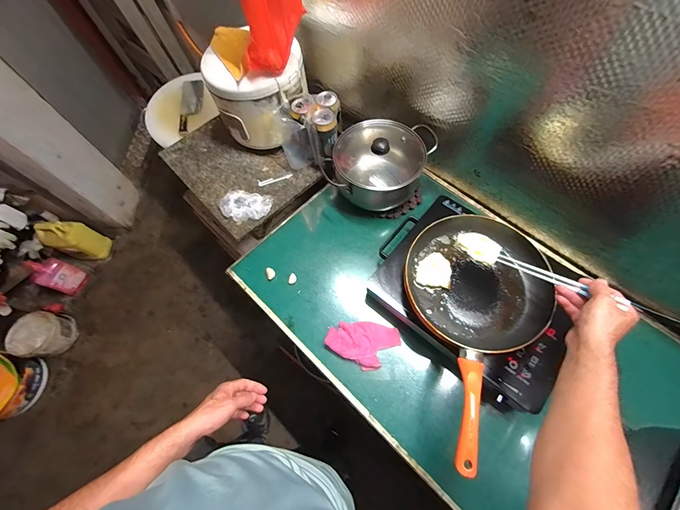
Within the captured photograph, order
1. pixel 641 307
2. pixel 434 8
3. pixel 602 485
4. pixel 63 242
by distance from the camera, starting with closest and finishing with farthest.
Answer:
pixel 602 485 → pixel 434 8 → pixel 641 307 → pixel 63 242

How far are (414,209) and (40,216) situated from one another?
6.471 ft

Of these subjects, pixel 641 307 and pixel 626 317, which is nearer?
pixel 626 317

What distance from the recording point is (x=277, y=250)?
75.7 centimetres

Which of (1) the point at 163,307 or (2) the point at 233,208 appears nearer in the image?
(2) the point at 233,208

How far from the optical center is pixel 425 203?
0.80 meters

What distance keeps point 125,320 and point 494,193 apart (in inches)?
70.22

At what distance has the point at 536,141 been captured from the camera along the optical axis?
590mm

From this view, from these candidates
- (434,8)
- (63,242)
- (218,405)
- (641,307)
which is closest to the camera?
(218,405)

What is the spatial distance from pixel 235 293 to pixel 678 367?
1.75 metres

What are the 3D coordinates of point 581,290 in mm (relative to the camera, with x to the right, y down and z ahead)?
(397, 59, 483)

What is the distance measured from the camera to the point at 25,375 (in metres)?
1.38

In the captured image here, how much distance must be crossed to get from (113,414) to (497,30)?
198.7 cm

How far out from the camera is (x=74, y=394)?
1.45 metres

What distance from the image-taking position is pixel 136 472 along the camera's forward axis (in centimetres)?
40.9

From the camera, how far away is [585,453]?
313 millimetres

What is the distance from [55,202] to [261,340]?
1188 mm

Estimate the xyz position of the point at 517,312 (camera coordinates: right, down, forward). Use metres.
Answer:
(0.371, 0.119, 0.615)

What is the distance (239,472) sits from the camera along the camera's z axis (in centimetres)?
36.4

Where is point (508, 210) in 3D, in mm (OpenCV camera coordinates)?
(441, -116, 771)

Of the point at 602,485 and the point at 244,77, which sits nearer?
the point at 602,485

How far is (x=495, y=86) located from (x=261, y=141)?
603 millimetres

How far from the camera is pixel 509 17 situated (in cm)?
48.3
